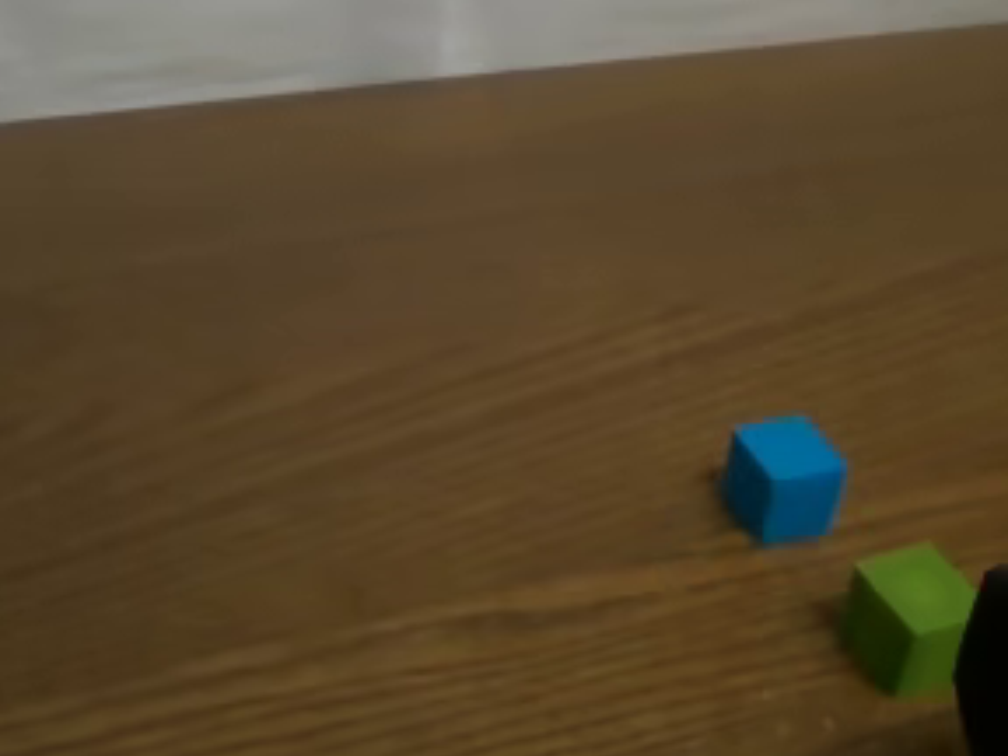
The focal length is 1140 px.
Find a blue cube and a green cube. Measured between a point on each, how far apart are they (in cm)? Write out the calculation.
Blue cube: pixel (782, 474), depth ≈ 34.8 cm
Green cube: pixel (904, 617), depth ≈ 30.3 cm
Offset in the image plane ≈ 3.4 cm
Depth offset = 34.8 - 30.3 = 4.5 cm
Distance = √(offset in the image plane² + depth offset²) = √(3.4² + 4.5²) = 5.6 cm
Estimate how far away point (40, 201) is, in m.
0.541
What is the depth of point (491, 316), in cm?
46.6
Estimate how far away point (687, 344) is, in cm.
45.2
